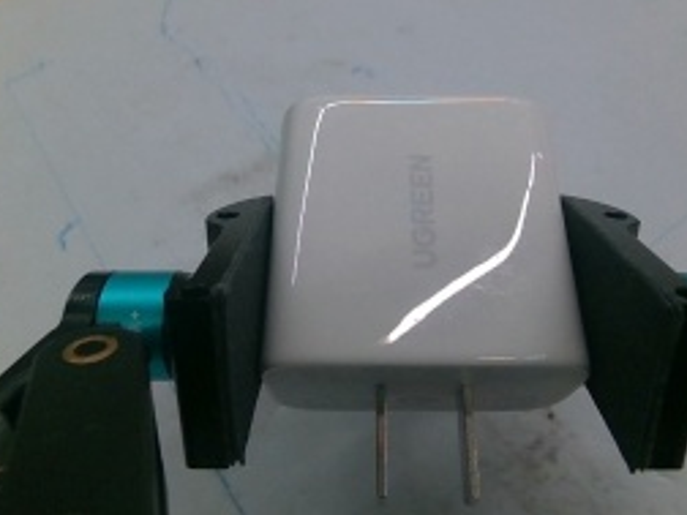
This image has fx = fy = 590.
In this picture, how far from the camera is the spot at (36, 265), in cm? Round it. 15 cm
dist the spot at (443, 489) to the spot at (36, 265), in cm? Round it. 11 cm
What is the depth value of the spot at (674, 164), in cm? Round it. 15 cm
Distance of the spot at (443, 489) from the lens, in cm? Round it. 12 cm
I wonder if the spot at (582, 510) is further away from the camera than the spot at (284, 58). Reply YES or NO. NO
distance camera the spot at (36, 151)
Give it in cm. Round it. 17 cm
